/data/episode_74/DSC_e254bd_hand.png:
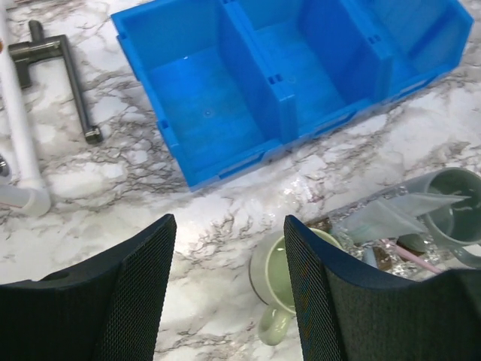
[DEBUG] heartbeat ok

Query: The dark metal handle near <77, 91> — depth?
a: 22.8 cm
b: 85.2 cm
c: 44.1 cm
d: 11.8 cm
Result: c
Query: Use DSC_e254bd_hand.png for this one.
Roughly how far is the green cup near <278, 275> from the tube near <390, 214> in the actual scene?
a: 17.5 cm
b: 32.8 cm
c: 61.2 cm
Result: a
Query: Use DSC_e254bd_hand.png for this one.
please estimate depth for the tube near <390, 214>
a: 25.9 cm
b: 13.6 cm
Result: a
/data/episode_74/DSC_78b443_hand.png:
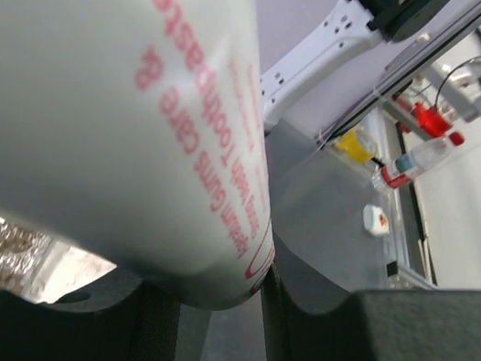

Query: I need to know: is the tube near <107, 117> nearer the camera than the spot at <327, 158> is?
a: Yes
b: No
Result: a
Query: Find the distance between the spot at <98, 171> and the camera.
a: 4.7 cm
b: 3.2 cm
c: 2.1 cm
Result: a
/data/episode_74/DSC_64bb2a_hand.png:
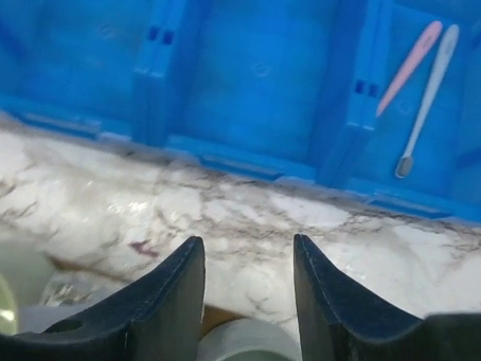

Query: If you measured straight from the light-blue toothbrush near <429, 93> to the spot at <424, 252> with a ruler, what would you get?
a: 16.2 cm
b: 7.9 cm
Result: a
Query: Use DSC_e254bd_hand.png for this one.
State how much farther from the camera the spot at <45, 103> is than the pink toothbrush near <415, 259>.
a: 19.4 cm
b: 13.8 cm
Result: b
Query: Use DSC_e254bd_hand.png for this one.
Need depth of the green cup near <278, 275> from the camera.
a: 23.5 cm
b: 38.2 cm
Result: b
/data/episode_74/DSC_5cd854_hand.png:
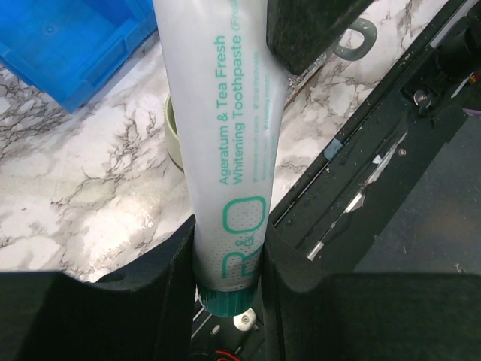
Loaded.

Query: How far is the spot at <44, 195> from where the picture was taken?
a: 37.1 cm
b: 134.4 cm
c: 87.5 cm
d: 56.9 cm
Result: a
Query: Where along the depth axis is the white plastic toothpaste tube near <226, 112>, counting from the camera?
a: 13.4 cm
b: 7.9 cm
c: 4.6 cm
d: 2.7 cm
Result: b
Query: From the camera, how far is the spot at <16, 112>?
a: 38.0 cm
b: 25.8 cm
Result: a
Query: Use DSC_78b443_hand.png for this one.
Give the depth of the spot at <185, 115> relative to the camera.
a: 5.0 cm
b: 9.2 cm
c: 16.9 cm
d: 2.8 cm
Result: a
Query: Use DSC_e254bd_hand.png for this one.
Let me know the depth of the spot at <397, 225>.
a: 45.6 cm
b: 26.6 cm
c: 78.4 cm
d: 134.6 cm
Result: b
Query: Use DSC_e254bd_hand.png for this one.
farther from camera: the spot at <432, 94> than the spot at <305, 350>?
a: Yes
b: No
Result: a
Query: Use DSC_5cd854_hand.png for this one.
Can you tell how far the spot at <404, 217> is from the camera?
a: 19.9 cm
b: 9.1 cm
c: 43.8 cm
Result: c
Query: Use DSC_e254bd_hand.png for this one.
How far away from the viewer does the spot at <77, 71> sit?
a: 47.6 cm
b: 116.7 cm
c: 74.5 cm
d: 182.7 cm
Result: a
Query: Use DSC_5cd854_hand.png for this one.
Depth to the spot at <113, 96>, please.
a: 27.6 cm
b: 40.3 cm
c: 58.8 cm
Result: b
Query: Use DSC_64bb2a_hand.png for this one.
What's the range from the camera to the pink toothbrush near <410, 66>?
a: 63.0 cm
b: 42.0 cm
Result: b
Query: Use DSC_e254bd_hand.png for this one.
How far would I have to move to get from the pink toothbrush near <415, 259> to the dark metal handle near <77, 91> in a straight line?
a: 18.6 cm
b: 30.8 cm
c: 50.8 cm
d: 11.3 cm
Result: c
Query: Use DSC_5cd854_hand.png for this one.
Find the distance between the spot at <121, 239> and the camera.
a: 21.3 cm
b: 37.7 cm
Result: b
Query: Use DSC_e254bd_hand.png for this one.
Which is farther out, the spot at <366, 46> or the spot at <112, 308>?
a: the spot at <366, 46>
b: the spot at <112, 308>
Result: a
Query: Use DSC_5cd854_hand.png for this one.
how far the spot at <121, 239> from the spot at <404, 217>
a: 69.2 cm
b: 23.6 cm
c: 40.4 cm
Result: c
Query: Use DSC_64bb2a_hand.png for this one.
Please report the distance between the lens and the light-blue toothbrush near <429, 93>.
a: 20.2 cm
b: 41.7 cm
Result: b
